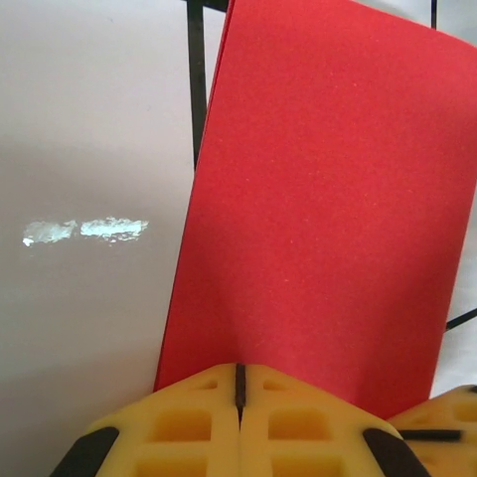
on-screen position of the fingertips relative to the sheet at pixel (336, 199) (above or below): below
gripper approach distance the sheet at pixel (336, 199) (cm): 3
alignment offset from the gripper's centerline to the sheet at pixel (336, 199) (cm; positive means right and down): 2, -4
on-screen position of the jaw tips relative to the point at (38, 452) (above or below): above
